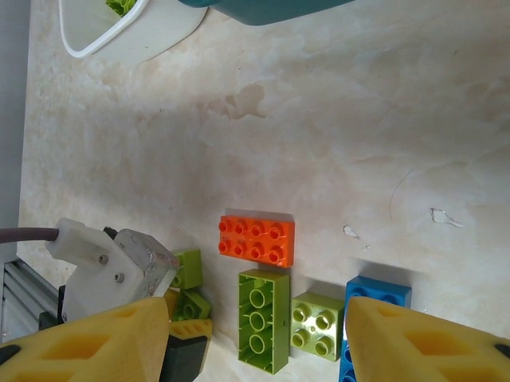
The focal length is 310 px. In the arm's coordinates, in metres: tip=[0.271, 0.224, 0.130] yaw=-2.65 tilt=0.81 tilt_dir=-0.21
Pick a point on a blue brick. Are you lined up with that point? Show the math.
Blue brick: pixel (365, 286)
Where the gripper would land if it went straight down: (380, 257)
Error right in the image ≈ -0.003 m
Error up in the image ≈ -0.014 m
Image right, in the arm's axes = (cos(yaw), sin(yaw)) = (cos(-2.65), sin(-2.65)) = (-0.882, -0.472)
Image up, in the arm's axes = (-sin(yaw), cos(yaw)) = (0.472, -0.882)
Move = error right * image right + error up * image up = -0.003 * (-0.882, -0.472) + (-0.014) * (0.472, -0.882) = (-0.004, 0.014) m
Target = tip + move = (0.271, 0.224) + (-0.004, 0.014) = (0.267, 0.238) m
Distance to move = sqrt((-0.004)^2 + 0.014^2) = 0.015 m
Lined up (within 0.02 m)? 0.015 < 0.02, so yes
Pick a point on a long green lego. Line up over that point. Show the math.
Long green lego: pixel (264, 290)
Where the gripper would land if it went straight down: (380, 257)
Error right in the image ≈ -0.071 m
Error up in the image ≈ -0.027 m
Image right, in the arm's axes = (cos(yaw), sin(yaw)) = (cos(-2.65), sin(-2.65)) = (-0.882, -0.472)
Image up, in the arm's axes = (-sin(yaw), cos(yaw)) = (0.472, -0.882)
Move = error right * image right + error up * image up = -0.071 * (-0.882, -0.472) + (-0.027) * (0.472, -0.882) = (0.050, 0.057) m
Target = tip + move = (0.271, 0.224) + (0.050, 0.057) = (0.321, 0.281) m
Distance to move = sqrt(0.050^2 + 0.057^2) = 0.076 m
Already lined up (within 0.02 m)? 0.076 >= 0.02, so no
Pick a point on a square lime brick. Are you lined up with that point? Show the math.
Square lime brick: pixel (188, 278)
Where the gripper would land if it went straight down: (380, 257)
Error right in the image ≈ -0.155 m
Error up in the image ≈ -0.031 m
Image right, in the arm's axes = (cos(yaw), sin(yaw)) = (cos(-2.65), sin(-2.65)) = (-0.882, -0.472)
Image up, in the arm's axes = (-sin(yaw), cos(yaw)) = (0.472, -0.882)
Move = error right * image right + error up * image up = -0.155 * (-0.882, -0.472) + (-0.031) * (0.472, -0.882) = (0.122, 0.101) m
Target = tip + move = (0.271, 0.224) + (0.122, 0.101) = (0.393, 0.325) m
Distance to move = sqrt(0.122^2 + 0.101^2) = 0.158 m
Lined up (within 0.02 m)? 0.158 >= 0.02, so no
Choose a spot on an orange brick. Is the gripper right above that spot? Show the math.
Orange brick: pixel (259, 240)
Where the gripper would land if it went straight down: (380, 257)
Error right in the image ≈ -0.082 m
Error up in the image ≈ 0.006 m
Image right, in the arm's axes = (cos(yaw), sin(yaw)) = (cos(-2.65), sin(-2.65)) = (-0.882, -0.472)
Image up, in the arm's axes = (-sin(yaw), cos(yaw)) = (0.472, -0.882)
Move = error right * image right + error up * image up = -0.082 * (-0.882, -0.472) + 0.006 * (0.472, -0.882) = (0.075, 0.033) m
Target = tip + move = (0.271, 0.224) + (0.075, 0.033) = (0.346, 0.257) m
Distance to move = sqrt(0.075^2 + 0.033^2) = 0.082 m
Lined up (within 0.02 m)? 0.082 >= 0.02, so no
